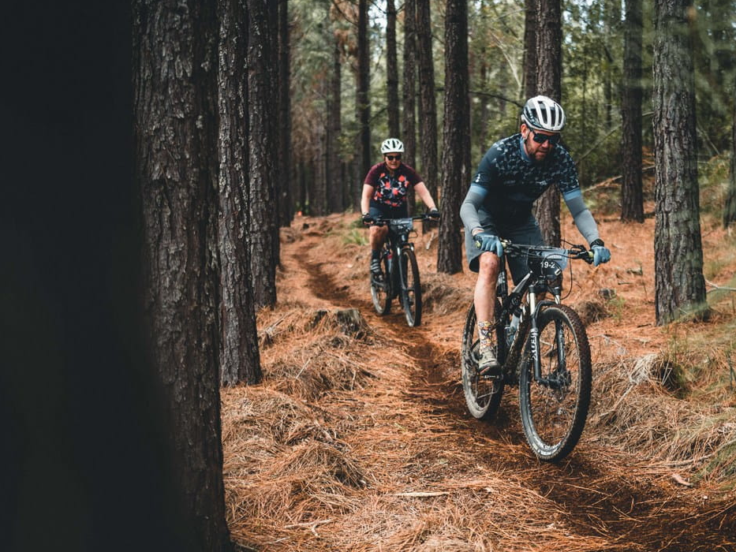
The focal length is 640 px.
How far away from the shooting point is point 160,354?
267cm

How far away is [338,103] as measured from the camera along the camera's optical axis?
29158 mm

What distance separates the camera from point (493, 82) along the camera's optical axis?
30.1 meters

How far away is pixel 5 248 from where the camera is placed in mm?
1983

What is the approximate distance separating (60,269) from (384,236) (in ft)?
23.5

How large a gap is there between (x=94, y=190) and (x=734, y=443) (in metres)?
3.67

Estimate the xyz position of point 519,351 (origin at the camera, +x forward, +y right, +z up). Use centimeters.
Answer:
(471, 112, -56)

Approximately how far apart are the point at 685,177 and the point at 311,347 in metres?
3.97

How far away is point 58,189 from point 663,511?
327cm

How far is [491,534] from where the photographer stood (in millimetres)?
3094

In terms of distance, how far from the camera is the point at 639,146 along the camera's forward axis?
45.5 ft

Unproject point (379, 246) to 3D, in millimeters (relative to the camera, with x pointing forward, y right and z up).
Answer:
(9294, 163, 428)

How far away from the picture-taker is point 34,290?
82.8 inches

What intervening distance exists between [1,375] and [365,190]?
6.99 metres

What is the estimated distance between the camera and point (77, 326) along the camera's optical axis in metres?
2.24

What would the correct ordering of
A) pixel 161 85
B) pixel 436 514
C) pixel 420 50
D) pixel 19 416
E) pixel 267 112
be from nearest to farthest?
pixel 19 416, pixel 161 85, pixel 436 514, pixel 267 112, pixel 420 50

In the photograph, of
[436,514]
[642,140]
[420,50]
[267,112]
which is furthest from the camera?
[642,140]

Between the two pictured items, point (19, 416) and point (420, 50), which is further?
point (420, 50)

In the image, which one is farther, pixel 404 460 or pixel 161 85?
pixel 404 460

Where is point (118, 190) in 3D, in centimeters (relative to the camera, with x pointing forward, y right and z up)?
(246, -94, 32)

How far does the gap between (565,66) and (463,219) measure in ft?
57.9

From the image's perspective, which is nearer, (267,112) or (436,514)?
(436,514)

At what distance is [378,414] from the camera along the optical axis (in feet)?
17.0
